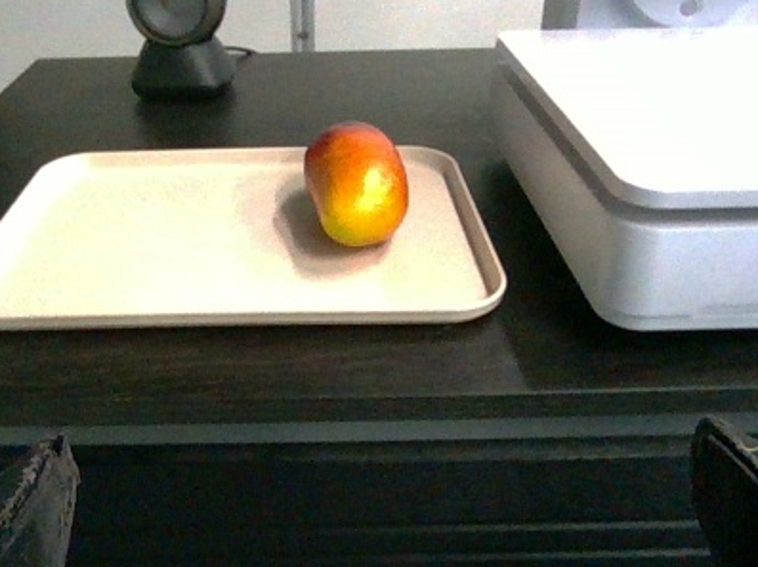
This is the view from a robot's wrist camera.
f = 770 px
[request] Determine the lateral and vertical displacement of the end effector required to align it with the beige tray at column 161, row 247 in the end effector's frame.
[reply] Left by 3.9 in, down by 6.2 in.
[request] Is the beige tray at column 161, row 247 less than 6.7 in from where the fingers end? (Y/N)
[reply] N.
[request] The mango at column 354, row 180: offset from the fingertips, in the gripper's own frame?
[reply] Right by 0.7 in, down by 4.3 in, forward by 13.1 in.
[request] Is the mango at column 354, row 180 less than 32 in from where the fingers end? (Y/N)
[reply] Y.
